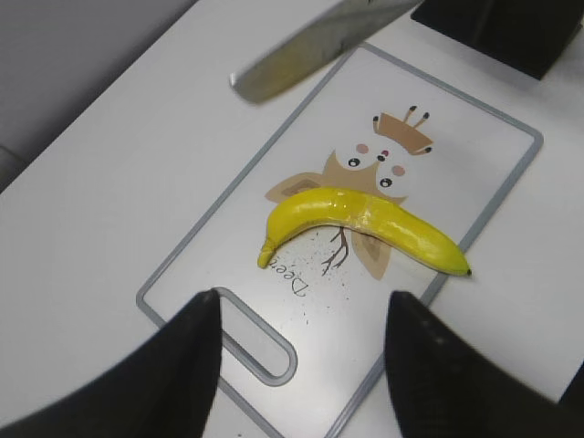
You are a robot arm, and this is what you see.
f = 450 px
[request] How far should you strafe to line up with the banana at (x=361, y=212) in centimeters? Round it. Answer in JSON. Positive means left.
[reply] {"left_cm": -6}
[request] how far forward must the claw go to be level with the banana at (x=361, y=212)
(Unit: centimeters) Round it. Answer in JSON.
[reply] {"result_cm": 27}
